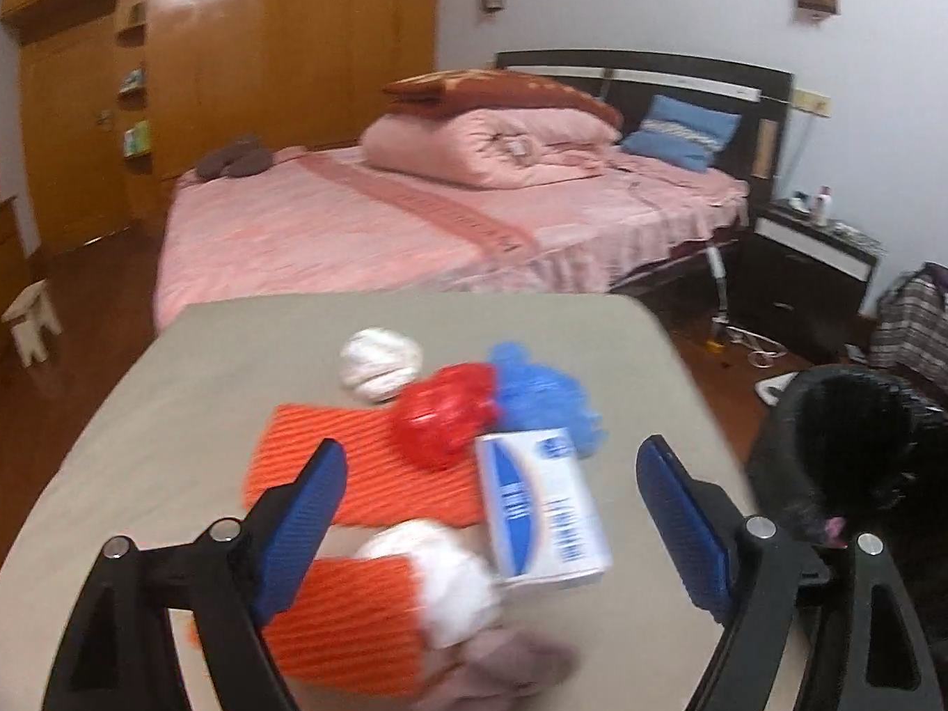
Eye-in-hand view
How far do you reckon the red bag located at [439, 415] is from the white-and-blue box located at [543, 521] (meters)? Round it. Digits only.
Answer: 0.08
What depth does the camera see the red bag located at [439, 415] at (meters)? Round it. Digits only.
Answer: 0.24
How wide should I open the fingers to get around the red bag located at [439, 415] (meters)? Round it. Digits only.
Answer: 0.07
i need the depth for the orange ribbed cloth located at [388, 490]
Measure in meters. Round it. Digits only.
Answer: 0.23
